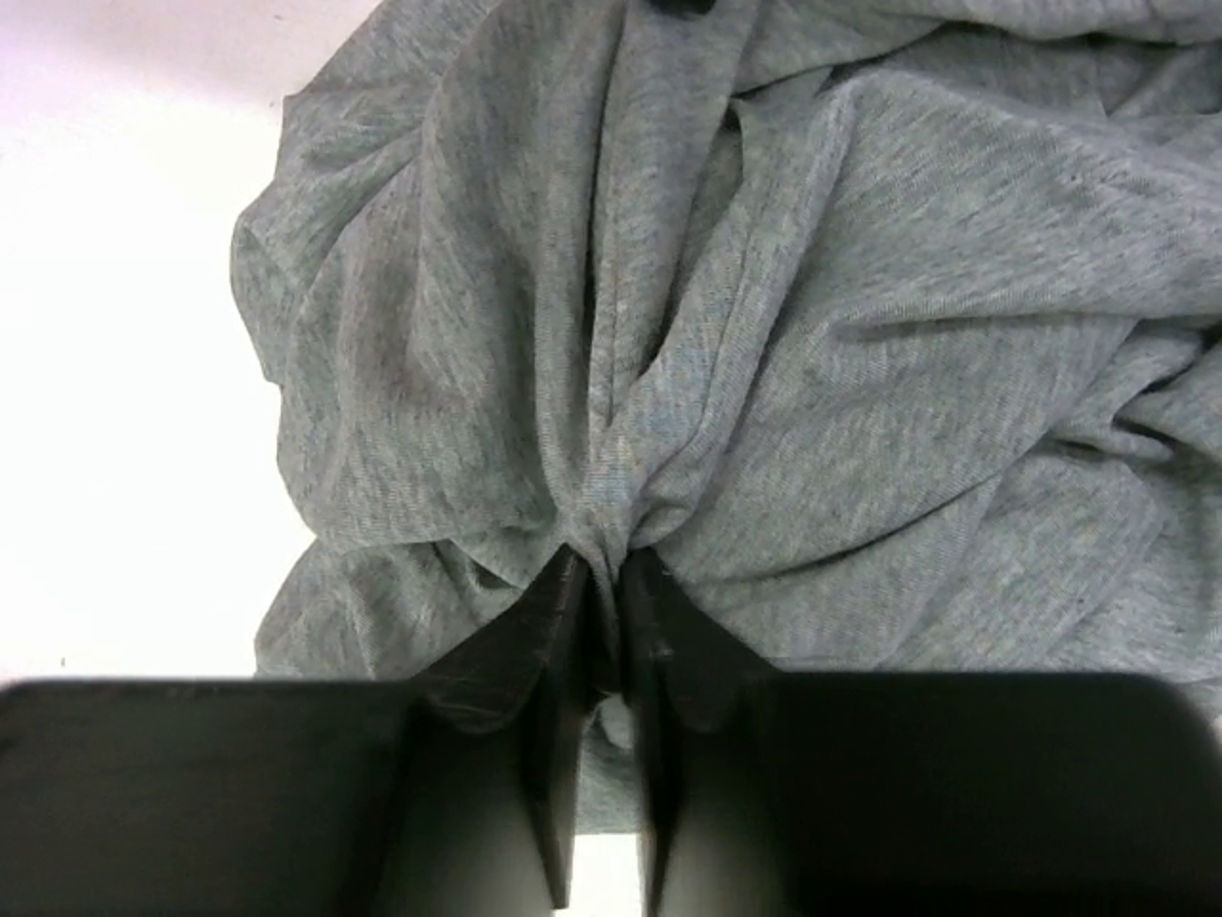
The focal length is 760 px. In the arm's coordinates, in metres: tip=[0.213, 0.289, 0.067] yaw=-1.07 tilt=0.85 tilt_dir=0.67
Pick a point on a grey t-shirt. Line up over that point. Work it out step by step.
Grey t-shirt: pixel (821, 300)
Going straight down, the gripper lands at: (604, 560)
Gap right in the picture ≈ 0.041 m
Gap up in the picture ≈ 0.050 m
Picture right, in the arm's axes = (cos(yaw), sin(yaw)) = (cos(-1.07), sin(-1.07)) = (0.480, -0.877)
Picture up, in the arm's axes = (-sin(yaw), cos(yaw)) = (0.877, 0.480)
Move = gap right · picture right + gap up · picture up = 0.041 · (0.480, -0.877) + 0.050 · (0.877, 0.480) = (0.064, -0.012) m
New position = tip + move = (0.213, 0.289) + (0.064, -0.012) = (0.277, 0.277) m
Distance to move = √(0.064² + (-0.012)²) = 0.065 m
Lined up before moving (within 0.02 m)? 0.065 ≥ 0.02, so no
